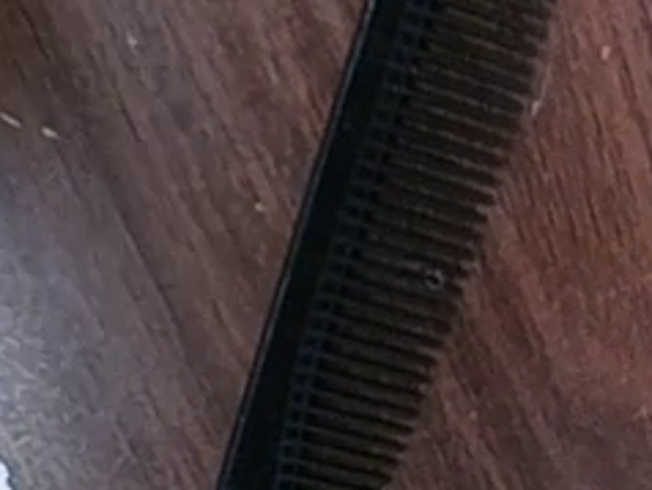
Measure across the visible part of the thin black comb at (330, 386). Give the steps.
Real size ≈ 2.5 cm
Edge pixels: (254, 363), (416, 414)
Size in pixels = √((416 − 254)² + (414 − 363)²) = 170 px
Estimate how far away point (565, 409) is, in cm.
13.5
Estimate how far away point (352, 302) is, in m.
0.129
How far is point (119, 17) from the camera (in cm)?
11.9
